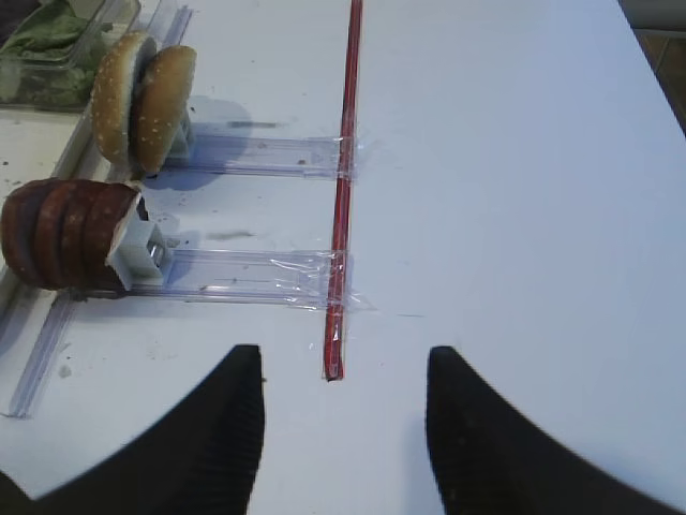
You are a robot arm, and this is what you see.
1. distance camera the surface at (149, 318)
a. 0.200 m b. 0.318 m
b
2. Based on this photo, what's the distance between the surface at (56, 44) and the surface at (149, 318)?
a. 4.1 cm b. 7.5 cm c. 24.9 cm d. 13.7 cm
c
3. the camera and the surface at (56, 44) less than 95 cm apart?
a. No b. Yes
b
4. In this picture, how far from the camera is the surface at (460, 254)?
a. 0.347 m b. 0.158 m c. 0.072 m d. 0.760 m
a
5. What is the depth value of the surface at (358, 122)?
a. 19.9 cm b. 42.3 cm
b
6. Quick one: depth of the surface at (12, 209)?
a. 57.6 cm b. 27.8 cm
b
